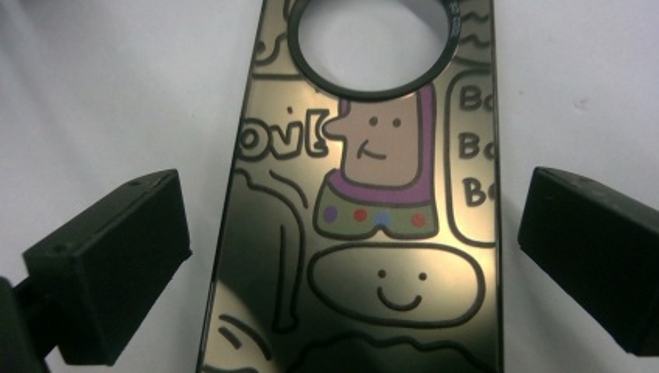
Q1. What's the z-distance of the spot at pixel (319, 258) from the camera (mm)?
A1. around 92 millimetres

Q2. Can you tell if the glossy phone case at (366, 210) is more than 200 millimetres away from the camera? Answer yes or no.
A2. no

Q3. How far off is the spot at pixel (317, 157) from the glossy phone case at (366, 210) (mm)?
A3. around 21 millimetres

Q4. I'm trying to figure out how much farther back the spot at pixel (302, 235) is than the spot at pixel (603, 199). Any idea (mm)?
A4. around 28 millimetres

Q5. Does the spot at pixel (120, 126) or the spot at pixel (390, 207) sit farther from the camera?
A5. the spot at pixel (120, 126)

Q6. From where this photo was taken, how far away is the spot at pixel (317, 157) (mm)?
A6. around 100 millimetres

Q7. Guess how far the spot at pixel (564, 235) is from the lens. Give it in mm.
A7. around 73 millimetres

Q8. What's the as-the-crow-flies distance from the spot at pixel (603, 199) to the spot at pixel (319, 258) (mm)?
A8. around 65 millimetres

